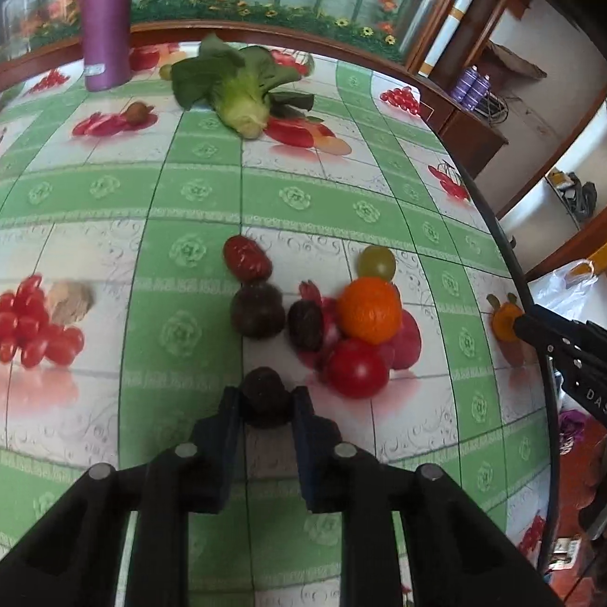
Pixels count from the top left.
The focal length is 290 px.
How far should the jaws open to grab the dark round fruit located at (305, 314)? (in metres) about 0.017 m
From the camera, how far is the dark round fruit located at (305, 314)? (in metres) about 0.134 m
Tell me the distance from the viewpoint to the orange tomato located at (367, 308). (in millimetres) about 130 mm
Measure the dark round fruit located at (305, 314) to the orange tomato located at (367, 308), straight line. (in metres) about 0.030 m
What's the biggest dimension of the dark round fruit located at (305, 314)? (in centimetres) about 2.4 cm
